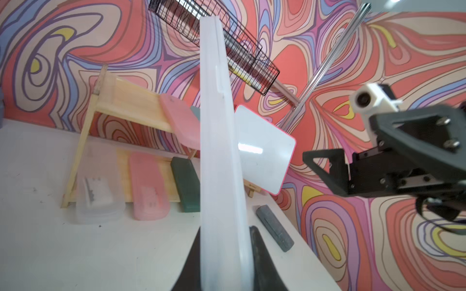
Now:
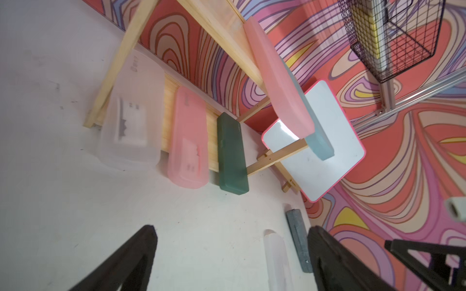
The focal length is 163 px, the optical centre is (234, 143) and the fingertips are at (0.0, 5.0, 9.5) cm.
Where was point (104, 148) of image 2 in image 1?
[80, 214]
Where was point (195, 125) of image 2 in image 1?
[149, 174]
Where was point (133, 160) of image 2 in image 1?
[105, 213]
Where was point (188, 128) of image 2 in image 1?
[144, 178]
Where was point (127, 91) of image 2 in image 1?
[89, 171]
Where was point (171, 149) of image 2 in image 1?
[134, 197]
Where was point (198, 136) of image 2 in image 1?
[154, 181]
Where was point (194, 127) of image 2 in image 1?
[149, 176]
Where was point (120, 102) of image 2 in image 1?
[85, 180]
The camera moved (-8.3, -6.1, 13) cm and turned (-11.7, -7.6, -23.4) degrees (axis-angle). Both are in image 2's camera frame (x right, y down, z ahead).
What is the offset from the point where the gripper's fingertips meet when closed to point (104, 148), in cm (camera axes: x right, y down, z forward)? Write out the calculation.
Same point in image 1: (80, 214)
Lens distortion: small, but non-square pixels can throw off triangulation
Depth by eye ≈ 20.5 cm
Right of the camera = (x - centre x) * depth / focal length = (104 - 234) * 20.5 / 163 = -16.3 cm
Down from the camera = (y - centre y) * depth / focal length = (148 - 143) * 20.5 / 163 = 0.6 cm
Offset = (right, down, depth) - fingertips = (-16.3, 0.6, 20.5) - (0.0, 5.0, 9.5) = (-16.3, -4.4, 11.0) cm
Would closing now pinch that exact spot? no
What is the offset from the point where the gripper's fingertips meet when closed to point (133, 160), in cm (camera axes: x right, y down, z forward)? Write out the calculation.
Same point in image 1: (105, 213)
Lens distortion: small, but non-square pixels can throw off triangulation
Depth by eye ≈ 22.0 cm
Right of the camera = (x - centre x) * depth / focal length = (133 - 234) * 22.0 / 163 = -13.6 cm
Down from the camera = (y - centre y) * depth / focal length = (160 - 143) * 22.0 / 163 = 2.3 cm
Offset = (right, down, depth) - fingertips = (-13.6, 2.3, 22.0) - (0.0, 5.0, 9.5) = (-13.6, -2.7, 12.5) cm
Would closing now pinch that exact spot? no
